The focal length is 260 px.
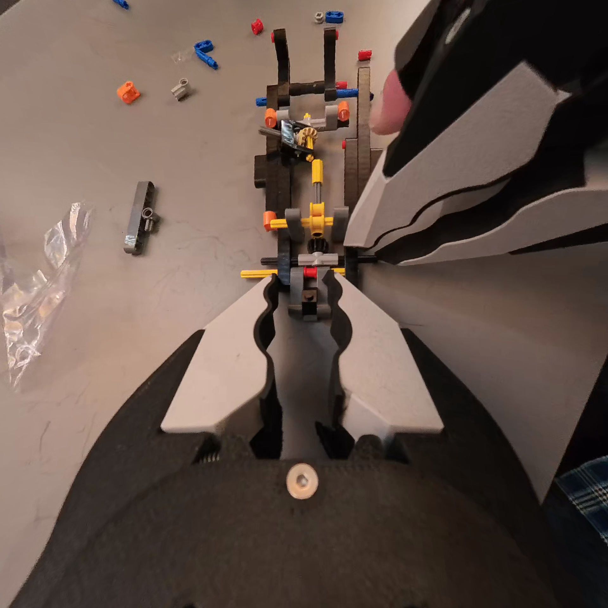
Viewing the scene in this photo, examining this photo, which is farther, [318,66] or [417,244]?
[318,66]

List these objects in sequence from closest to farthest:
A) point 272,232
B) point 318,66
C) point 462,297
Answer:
1. point 462,297
2. point 272,232
3. point 318,66

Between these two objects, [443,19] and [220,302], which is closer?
[443,19]

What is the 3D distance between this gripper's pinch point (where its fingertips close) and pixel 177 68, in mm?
225

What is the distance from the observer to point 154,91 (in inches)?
8.35

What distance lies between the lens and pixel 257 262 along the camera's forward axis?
166mm

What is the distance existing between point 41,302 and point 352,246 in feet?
0.67

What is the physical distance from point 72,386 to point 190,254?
105mm

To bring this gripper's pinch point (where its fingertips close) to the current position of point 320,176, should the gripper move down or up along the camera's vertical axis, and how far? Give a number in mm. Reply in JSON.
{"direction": "up", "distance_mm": 63}

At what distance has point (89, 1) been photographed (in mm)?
250

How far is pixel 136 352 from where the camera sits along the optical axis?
155 millimetres

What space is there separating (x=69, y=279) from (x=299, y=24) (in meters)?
0.28

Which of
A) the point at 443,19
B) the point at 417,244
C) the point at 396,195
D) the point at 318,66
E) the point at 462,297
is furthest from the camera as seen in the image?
the point at 318,66

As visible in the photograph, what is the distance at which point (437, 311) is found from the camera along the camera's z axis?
0.490 ft

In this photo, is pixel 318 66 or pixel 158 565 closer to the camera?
pixel 158 565

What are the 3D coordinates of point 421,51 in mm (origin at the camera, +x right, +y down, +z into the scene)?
(30, -65, 65)

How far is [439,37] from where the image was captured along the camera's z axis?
0.06 meters

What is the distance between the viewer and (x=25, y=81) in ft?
0.74

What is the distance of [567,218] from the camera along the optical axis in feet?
0.28

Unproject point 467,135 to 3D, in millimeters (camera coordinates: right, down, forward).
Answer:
(44, -45, 69)

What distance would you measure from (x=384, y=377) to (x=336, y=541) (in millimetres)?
41

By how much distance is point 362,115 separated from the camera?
17.5 cm

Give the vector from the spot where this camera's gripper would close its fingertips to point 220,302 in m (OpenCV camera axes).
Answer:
(-0.052, 0.014, 0.009)

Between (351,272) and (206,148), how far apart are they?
14.8 centimetres

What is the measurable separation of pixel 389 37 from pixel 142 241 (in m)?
0.26

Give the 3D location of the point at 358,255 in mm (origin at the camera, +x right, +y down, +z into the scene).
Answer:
(34, -30, 158)

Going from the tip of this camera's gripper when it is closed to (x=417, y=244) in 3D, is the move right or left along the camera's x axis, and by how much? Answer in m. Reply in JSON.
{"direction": "right", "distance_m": 0.057}
